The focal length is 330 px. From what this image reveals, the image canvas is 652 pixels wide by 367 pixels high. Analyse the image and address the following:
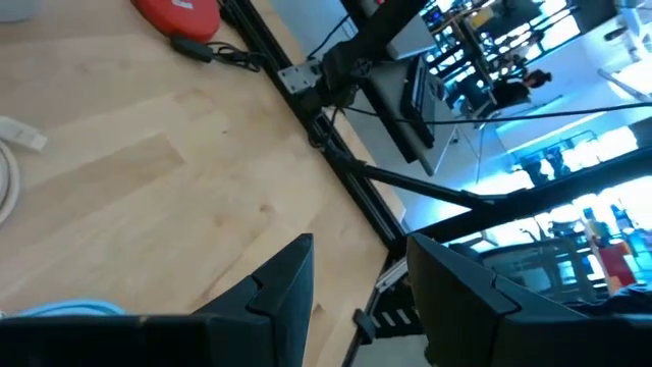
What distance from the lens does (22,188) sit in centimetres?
30.0

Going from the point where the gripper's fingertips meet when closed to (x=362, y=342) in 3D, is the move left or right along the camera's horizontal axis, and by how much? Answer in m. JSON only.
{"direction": "right", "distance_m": 0.047}

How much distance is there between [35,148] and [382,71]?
2.830ft

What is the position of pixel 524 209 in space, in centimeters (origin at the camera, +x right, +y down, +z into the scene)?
(33.7, 3.9, 56.5)

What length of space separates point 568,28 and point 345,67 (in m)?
4.748

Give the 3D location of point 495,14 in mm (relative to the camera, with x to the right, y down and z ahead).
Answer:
(1717, -1770, 3358)

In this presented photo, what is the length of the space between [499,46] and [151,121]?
4.196 meters

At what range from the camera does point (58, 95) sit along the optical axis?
1.156 ft

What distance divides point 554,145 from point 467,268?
529.3 centimetres

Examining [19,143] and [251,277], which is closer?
[251,277]

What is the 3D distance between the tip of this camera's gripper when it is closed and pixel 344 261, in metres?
0.509

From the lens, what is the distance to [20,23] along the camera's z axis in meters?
0.352

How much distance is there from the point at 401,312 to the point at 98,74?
29.29 inches

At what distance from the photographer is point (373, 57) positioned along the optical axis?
0.577 m

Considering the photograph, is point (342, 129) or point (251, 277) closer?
point (251, 277)

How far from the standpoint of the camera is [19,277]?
275 mm

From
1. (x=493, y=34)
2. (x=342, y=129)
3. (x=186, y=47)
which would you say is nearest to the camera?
(x=186, y=47)

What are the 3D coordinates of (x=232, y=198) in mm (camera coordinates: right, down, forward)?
(-137, 16, 473)

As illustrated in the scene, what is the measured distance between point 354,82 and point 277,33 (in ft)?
0.807

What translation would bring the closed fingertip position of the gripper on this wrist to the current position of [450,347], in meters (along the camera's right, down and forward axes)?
(0.018, 0.018, -0.034)

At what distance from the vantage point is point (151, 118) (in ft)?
1.394

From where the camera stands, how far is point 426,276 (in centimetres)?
8.9

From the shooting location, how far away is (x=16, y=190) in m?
0.294

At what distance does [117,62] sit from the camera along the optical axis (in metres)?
0.420

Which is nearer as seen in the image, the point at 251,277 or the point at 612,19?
the point at 251,277

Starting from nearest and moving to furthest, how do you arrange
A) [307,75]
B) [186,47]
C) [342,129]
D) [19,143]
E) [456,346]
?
[456,346] → [19,143] → [186,47] → [307,75] → [342,129]

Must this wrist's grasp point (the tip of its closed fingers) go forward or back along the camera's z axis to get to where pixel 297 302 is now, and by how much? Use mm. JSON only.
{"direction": "back", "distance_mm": 30}
